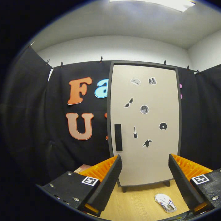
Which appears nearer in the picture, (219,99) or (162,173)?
(162,173)

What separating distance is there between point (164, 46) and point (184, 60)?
605 mm

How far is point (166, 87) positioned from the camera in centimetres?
45.1

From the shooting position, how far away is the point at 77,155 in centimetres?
105.2

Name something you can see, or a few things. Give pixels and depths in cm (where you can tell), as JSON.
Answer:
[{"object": "shoe cabinet", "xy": [144, 125], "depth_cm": 44.4}, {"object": "white perforated clog", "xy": [165, 203]}, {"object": "wooden worktop", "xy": [137, 199]}]

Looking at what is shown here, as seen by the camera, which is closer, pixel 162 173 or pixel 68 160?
pixel 162 173

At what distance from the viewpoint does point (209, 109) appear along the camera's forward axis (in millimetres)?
812

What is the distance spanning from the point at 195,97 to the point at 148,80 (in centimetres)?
112.6

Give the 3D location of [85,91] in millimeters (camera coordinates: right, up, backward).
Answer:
(-290, 241, -1101)

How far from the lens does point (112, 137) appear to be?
460 millimetres

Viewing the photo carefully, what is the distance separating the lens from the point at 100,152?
1.00 meters

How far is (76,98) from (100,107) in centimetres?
32.1

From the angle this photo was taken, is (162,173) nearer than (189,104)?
Yes

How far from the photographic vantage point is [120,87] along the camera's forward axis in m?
0.48

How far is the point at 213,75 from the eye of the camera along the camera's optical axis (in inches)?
27.97

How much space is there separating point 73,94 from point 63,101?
166 millimetres

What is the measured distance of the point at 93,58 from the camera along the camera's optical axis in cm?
166.7

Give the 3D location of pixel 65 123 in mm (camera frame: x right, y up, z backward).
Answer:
(-545, -153, -1108)
